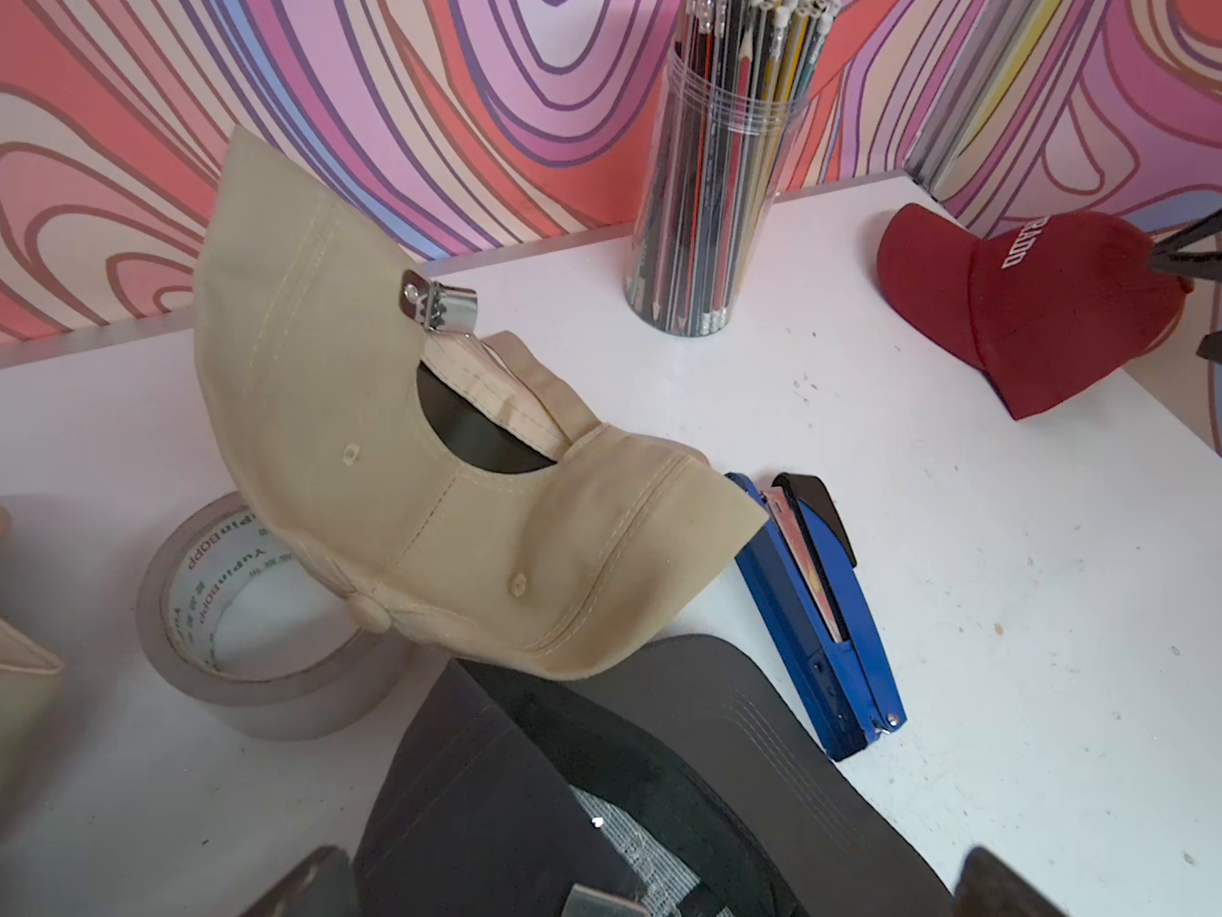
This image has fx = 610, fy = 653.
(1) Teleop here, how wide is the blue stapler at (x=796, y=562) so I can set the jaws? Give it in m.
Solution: I'd put it at 0.053 m.
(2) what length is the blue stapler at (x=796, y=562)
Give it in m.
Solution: close to 0.140 m
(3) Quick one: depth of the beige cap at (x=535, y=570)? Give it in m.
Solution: The depth is 0.259 m.
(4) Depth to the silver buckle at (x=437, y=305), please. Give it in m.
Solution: Looks like 0.268 m.
